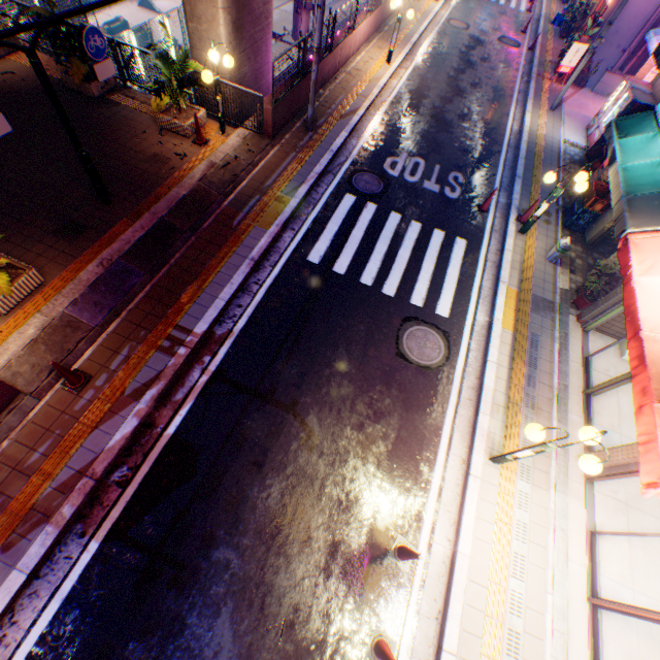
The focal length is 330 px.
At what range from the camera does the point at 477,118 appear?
14461 millimetres

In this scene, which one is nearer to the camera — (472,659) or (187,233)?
(472,659)

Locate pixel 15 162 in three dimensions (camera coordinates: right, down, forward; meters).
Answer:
(-8.17, -4.36, 8.59)

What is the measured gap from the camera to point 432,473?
667 cm

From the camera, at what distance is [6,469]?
215 inches

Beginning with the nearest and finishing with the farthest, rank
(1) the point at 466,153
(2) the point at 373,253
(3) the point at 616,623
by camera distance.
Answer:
1. (3) the point at 616,623
2. (2) the point at 373,253
3. (1) the point at 466,153

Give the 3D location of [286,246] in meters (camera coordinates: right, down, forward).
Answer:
(-1.20, -2.28, 9.06)

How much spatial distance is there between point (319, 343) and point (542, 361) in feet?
18.3

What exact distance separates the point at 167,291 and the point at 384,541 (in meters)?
6.86

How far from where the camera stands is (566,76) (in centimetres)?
1691

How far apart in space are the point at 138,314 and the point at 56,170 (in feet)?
16.7

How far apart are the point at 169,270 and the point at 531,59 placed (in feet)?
77.4

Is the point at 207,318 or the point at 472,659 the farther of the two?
the point at 207,318

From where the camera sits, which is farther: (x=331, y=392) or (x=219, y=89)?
(x=219, y=89)

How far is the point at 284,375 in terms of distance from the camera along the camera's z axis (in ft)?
23.7

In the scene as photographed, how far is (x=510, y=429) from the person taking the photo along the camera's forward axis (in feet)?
23.5

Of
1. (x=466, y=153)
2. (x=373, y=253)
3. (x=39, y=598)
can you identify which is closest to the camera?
(x=39, y=598)

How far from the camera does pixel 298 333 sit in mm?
7797

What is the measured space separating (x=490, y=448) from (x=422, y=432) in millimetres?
1415

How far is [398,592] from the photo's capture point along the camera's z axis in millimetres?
5613

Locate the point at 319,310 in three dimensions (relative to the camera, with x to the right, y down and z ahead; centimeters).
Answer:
(-27, -47, 820)

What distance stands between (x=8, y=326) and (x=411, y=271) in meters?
9.20

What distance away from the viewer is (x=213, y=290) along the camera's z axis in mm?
7785
